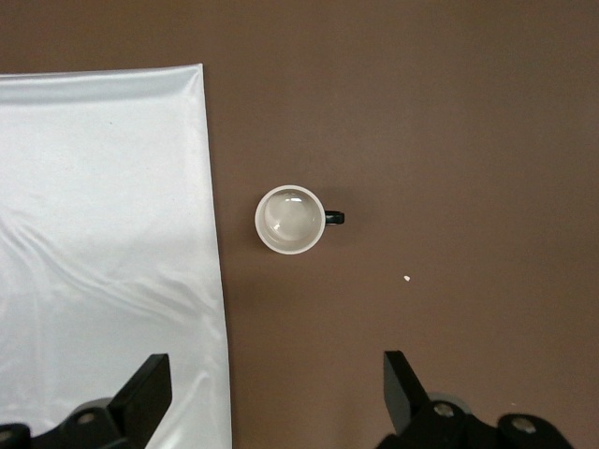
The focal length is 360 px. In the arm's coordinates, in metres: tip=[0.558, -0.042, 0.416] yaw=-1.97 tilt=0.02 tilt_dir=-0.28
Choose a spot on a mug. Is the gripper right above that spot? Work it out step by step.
Mug: at (292, 217)
Spot straight below the gripper: (292, 238)
Offset right in the picture ≈ 0.000 m
Offset up in the picture ≈ 0.031 m
Picture right, in the arm's axes = (cos(yaw), sin(yaw)) = (cos(-1.97), sin(-1.97)) = (-0.389, -0.921)
Picture up, in the arm's axes = (-sin(yaw), cos(yaw)) = (0.921, -0.389)
Move = offset right × picture right + offset up × picture up = 0.000 × (-0.389, -0.921) + 0.031 × (0.921, -0.389) = (0.029, -0.012) m
New position = tip + move = (0.558, -0.042) + (0.029, -0.012) = (0.587, -0.054) m
Length of the move = √(0.029² + (-0.012)²) = 0.031 m
Lined up (within 0.02 m)? 0.031 ≥ 0.02, so no
